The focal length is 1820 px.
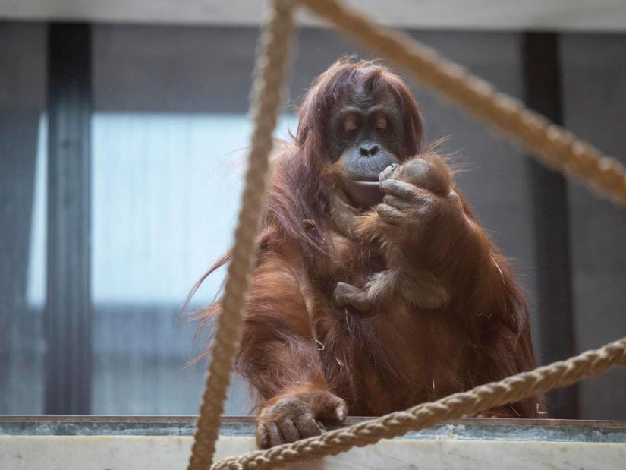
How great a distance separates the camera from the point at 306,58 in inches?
413

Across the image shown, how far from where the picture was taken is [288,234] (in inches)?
200

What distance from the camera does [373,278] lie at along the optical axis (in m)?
5.00

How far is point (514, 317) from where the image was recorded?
5.33 metres

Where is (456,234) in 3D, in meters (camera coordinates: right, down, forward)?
(0.38, 0.00, 4.79)

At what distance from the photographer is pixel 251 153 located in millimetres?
2525

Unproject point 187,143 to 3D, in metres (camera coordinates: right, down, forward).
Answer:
(-0.72, -0.53, 10.47)

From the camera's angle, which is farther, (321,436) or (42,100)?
(42,100)

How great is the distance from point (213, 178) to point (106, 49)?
8.47 ft

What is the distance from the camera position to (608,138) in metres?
10.8

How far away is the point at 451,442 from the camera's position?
377 cm

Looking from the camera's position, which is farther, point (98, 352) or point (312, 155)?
point (98, 352)

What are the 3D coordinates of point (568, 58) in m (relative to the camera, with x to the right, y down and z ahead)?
(1.52, -1.05, 10.85)

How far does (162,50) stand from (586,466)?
23.1ft

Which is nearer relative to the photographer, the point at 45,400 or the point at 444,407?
the point at 444,407

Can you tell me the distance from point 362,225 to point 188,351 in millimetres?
5400

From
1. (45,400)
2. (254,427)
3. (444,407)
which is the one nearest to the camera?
(444,407)

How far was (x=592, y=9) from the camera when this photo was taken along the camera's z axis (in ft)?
34.0

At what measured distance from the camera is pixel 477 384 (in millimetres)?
5112

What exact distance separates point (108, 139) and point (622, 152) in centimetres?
302

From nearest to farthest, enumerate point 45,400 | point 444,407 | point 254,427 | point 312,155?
point 444,407
point 254,427
point 312,155
point 45,400

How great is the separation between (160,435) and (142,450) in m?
0.09

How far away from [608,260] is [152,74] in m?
2.88
